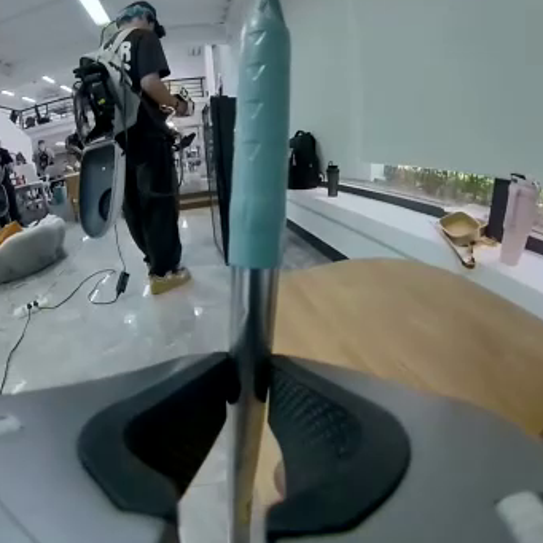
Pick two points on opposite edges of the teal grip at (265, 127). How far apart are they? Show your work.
True size ≈ 2.0 cm
Edge pixels: (236, 125), (289, 129)
Size in the image = √((289 − 236)² + (129 − 125)²) = 53 px
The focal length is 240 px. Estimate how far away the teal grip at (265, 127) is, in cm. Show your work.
Depth = focal length × true size / size in the image = 240 × 2.0 / 53 = 9.1 cm
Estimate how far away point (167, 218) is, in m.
1.218
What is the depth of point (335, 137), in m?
1.551
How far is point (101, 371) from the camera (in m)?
0.772
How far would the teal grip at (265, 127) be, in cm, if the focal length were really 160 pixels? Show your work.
Depth = focal length × true size / size in the image = 160 × 2.0 / 53 = 6.0 cm
